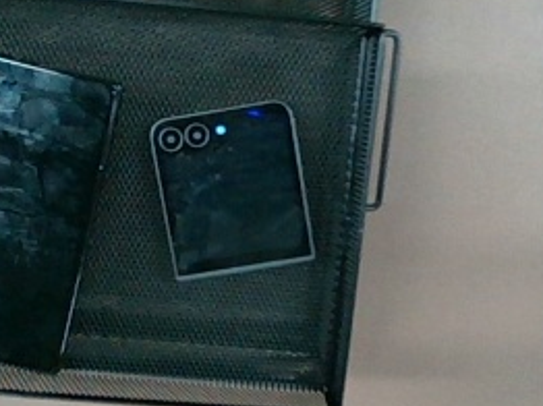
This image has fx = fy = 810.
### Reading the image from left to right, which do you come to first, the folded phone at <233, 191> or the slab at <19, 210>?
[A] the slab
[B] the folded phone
[A]

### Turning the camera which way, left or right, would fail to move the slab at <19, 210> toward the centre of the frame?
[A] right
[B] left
[A]

